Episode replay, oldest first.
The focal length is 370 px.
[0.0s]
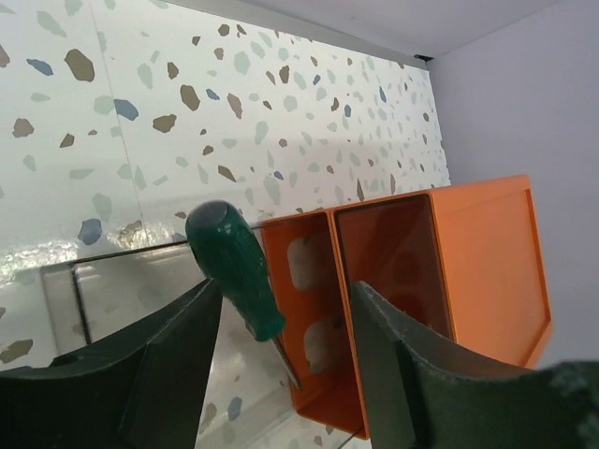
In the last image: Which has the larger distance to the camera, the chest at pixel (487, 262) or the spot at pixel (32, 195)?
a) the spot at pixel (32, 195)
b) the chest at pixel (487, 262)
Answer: b)
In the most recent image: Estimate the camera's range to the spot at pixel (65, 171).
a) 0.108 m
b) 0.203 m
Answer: b)
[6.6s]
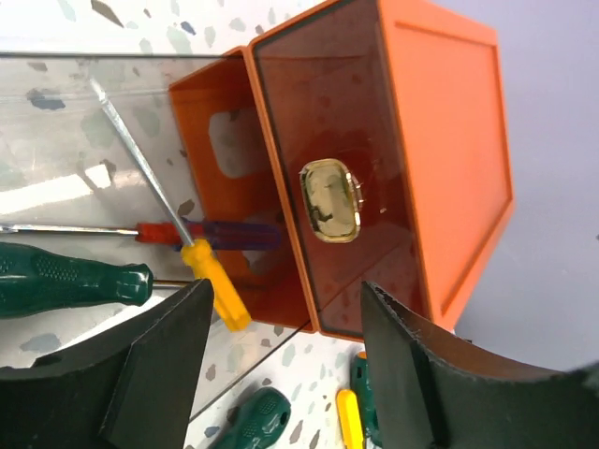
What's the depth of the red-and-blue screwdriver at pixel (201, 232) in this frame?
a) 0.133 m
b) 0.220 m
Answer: b)
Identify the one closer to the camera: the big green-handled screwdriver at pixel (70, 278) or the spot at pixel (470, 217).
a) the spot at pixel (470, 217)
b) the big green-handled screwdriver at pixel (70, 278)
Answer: b)
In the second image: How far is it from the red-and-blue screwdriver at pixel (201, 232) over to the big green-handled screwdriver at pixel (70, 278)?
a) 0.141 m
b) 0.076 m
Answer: b)
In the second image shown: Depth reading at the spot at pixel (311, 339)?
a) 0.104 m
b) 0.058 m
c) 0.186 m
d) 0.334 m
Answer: d)
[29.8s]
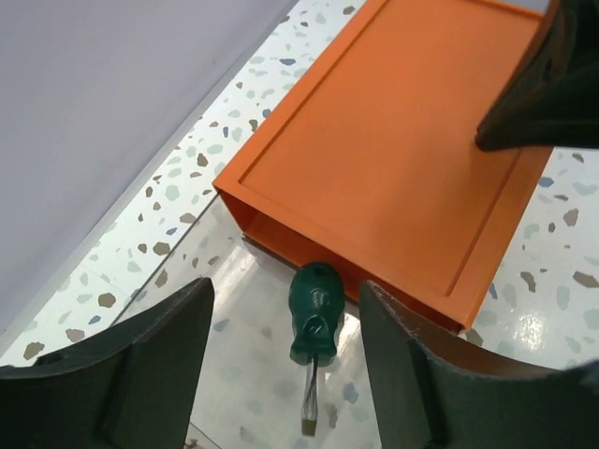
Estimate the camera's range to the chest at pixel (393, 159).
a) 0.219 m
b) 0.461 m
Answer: a)
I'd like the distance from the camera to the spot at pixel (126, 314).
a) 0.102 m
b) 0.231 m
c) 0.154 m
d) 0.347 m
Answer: d)
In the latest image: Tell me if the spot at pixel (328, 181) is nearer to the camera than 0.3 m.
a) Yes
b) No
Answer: a)
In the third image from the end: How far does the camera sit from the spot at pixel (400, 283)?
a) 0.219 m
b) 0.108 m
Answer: a)
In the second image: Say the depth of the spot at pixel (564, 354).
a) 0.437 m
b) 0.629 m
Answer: b)
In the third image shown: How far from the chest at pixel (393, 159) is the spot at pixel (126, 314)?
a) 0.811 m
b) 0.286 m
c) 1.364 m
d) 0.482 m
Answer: b)
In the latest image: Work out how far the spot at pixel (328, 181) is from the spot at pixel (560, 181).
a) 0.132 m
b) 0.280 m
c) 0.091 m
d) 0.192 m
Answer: b)
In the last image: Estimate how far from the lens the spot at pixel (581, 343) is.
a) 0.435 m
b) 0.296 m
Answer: b)
